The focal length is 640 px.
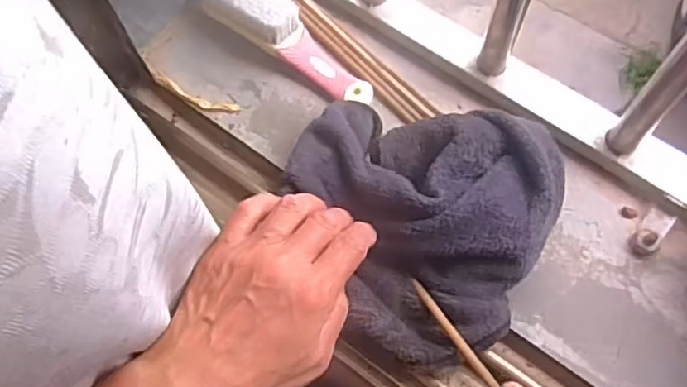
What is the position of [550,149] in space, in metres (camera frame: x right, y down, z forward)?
(0.137, -0.030, 0.421)

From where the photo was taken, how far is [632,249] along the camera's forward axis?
1.445 ft

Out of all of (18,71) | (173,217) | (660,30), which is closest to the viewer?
(18,71)

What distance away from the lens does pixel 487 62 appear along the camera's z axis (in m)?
0.46

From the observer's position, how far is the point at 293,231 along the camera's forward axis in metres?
0.36

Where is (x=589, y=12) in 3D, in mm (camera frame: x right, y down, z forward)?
(690, -508, 1771)

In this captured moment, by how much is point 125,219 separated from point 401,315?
220 millimetres

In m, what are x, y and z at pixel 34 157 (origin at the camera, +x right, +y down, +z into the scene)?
(-0.068, -0.008, 0.139)

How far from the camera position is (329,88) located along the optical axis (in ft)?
1.56

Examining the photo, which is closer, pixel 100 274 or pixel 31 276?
pixel 31 276

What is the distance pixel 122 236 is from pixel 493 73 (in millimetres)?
336

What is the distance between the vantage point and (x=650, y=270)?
43.0 centimetres

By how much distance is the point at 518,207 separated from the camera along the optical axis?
38.5 cm

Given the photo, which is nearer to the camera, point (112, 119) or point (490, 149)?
point (112, 119)

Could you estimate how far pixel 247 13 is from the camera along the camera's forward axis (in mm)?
465

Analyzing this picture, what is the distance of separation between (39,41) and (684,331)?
1.367ft

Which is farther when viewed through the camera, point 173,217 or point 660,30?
point 660,30

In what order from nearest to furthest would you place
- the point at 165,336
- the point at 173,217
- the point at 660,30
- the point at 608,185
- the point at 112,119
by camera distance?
1. the point at 112,119
2. the point at 173,217
3. the point at 165,336
4. the point at 608,185
5. the point at 660,30

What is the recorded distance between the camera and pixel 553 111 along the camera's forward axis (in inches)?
18.64

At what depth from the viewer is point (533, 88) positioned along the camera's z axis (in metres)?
0.48

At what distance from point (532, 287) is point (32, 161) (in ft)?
1.16

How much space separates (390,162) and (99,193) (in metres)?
0.26

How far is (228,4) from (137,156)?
288mm
